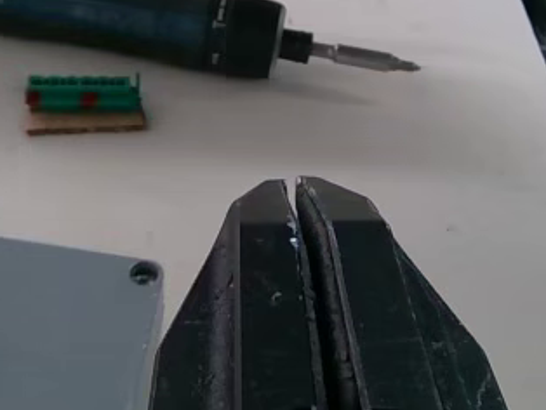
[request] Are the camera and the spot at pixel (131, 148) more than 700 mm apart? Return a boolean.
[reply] False
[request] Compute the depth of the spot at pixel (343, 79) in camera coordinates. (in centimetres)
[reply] 34.1 cm.
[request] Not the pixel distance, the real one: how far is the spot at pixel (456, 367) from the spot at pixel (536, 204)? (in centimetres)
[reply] 25.7 cm.
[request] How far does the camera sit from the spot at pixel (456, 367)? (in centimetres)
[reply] 6.5 cm.
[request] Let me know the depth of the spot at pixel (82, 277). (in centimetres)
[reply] 17.6 cm.
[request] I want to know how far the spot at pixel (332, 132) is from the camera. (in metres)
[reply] 0.313 m.
